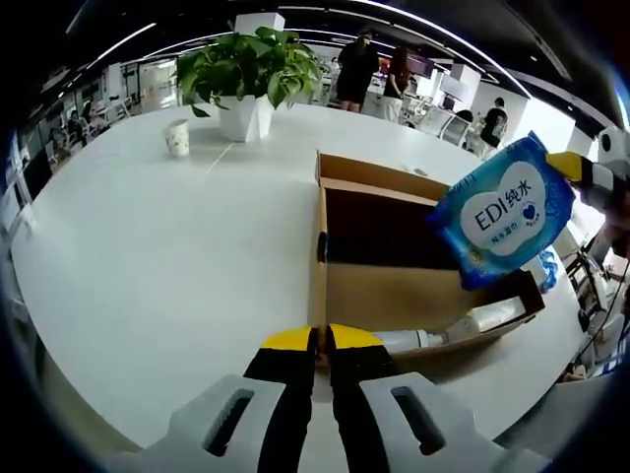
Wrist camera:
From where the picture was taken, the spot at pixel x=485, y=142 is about 249cm away.
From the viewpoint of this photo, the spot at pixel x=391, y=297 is 22cm away.
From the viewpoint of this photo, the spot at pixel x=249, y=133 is 46cm away.
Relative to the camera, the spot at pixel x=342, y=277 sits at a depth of 23cm.
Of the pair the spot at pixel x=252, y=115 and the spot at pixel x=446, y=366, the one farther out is the spot at pixel x=252, y=115.
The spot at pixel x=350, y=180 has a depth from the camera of 35cm.
